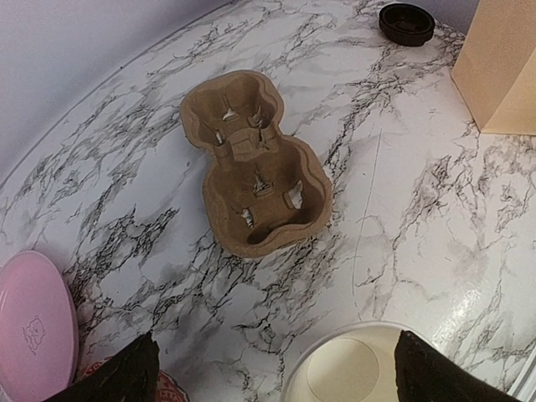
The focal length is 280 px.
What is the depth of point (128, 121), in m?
0.353
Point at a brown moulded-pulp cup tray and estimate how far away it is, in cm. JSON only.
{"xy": [266, 186], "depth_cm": 28.4}
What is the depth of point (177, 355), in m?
0.226
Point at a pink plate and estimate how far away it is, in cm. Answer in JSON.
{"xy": [38, 318], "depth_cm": 24.5}
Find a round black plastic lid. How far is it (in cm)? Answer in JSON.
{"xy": [406, 24], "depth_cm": 35.6}
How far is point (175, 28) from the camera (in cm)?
44.5
